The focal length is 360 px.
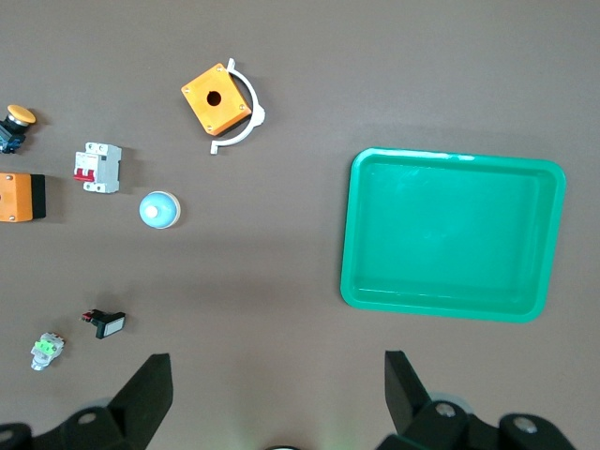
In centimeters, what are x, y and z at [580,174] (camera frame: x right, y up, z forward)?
(44.9, 8.3, 57.9)

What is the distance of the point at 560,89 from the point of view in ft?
1.847

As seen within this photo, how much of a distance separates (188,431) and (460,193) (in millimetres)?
657

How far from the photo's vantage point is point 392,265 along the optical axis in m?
0.615

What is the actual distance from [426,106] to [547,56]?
0.196m

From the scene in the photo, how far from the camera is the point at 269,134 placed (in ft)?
1.963

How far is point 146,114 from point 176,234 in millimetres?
208

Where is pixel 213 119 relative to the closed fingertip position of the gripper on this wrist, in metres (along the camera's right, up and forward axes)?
(-0.122, 0.219, 0.375)

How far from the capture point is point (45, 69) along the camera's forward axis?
0.603 metres

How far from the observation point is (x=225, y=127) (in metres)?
0.560

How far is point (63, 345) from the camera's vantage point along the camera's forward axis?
0.669m

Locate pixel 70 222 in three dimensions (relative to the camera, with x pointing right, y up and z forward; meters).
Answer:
(-0.411, 0.007, 0.638)

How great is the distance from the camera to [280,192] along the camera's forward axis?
611 millimetres

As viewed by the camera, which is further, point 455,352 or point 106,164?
point 455,352

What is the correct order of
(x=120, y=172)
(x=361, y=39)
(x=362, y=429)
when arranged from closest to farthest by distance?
1. (x=361, y=39)
2. (x=120, y=172)
3. (x=362, y=429)

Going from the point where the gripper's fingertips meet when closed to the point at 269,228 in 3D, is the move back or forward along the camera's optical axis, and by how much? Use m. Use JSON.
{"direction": "forward", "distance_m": 0.456}

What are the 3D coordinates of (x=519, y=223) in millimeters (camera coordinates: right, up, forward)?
(359, 5, 594)

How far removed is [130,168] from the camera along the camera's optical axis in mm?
619

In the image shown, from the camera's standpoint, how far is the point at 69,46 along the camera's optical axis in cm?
59.5

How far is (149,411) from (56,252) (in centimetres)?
64.9

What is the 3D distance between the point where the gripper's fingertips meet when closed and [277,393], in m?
0.557

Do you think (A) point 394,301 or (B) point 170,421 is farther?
(B) point 170,421

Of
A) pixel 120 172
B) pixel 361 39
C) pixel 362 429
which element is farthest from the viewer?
pixel 362 429

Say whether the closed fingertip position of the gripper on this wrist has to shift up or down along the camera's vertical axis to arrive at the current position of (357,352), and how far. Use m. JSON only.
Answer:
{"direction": "down", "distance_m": 0.165}

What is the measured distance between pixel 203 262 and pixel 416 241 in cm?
36.7

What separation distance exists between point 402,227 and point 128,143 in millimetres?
483
